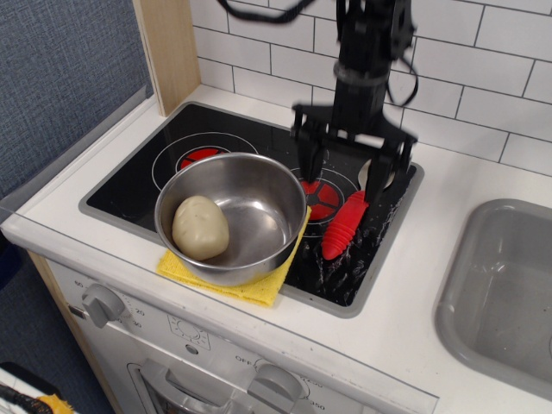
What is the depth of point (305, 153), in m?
0.43
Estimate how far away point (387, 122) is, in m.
0.41
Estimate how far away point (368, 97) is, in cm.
37.9
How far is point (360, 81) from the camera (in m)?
0.37
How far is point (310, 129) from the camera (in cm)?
42.6
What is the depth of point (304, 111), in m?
0.42
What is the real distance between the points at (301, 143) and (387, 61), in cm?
9.9
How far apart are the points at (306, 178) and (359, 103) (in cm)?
9.1
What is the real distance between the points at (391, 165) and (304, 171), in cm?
7.8
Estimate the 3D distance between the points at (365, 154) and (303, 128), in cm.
5.4
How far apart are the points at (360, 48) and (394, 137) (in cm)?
7.4
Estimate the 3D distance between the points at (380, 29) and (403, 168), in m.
0.11
